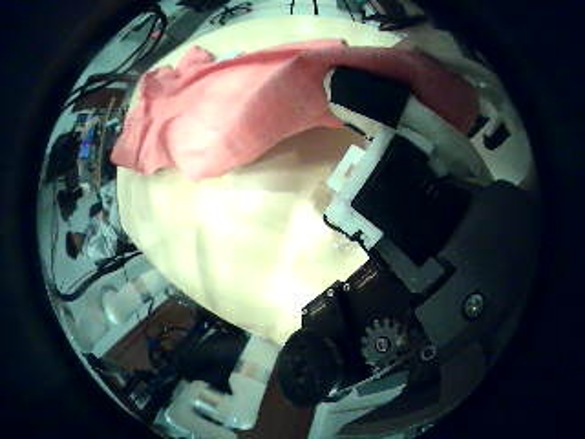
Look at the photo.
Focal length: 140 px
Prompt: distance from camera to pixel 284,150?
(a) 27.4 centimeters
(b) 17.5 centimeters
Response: (b) 17.5 centimeters

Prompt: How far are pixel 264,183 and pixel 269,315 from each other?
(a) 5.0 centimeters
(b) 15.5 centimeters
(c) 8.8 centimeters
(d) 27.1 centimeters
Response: (d) 27.1 centimeters

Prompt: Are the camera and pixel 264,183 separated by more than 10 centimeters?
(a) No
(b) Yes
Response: (b) Yes

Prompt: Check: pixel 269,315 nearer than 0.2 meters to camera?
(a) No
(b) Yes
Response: (a) No

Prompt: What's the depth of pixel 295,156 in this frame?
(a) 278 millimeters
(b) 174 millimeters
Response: (b) 174 millimeters

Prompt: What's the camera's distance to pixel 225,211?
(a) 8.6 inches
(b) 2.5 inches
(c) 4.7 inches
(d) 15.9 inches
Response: (a) 8.6 inches

